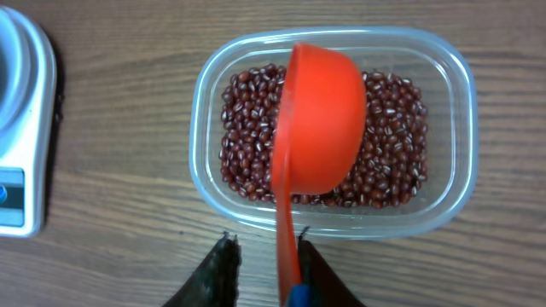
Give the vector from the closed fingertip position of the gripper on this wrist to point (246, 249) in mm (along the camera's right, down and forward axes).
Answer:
(-20, 45, 133)

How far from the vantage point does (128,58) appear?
271 mm

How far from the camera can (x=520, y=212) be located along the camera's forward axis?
0.195m

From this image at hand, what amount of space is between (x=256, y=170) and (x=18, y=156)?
0.767 ft

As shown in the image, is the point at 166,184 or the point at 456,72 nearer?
the point at 456,72

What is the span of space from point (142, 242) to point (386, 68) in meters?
0.242

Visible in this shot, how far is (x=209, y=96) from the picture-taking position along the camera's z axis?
0.175 m

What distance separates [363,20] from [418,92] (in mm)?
91

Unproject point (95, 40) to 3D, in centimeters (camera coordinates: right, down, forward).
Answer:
(-17.9, -11.4, 28.0)

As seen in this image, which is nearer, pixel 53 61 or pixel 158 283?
pixel 158 283

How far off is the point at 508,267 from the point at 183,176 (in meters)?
0.256

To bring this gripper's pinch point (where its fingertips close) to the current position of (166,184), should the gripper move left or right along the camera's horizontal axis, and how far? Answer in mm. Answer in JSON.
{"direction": "left", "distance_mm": 93}

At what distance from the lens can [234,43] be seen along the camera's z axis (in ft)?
0.554

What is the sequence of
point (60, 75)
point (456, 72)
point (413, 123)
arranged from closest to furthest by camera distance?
point (456, 72), point (413, 123), point (60, 75)

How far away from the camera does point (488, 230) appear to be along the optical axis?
197 millimetres

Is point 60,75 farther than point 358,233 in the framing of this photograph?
Yes

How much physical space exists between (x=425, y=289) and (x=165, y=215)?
21.5cm

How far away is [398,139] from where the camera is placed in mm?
179

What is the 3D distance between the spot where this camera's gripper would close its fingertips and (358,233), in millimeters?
73

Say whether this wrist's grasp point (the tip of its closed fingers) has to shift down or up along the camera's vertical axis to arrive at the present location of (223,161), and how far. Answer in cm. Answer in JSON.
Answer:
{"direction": "up", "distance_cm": 2.9}

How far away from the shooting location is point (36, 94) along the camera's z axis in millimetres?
258

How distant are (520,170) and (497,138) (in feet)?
0.087

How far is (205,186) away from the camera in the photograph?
0.542ft

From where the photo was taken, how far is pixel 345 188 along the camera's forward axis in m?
0.181

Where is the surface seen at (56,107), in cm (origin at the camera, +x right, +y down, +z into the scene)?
(-21.8, -4.5, 27.9)

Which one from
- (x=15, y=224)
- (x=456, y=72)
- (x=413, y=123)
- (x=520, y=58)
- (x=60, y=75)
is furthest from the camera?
(x=60, y=75)

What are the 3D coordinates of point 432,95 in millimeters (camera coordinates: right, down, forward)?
(100, -35, 171)
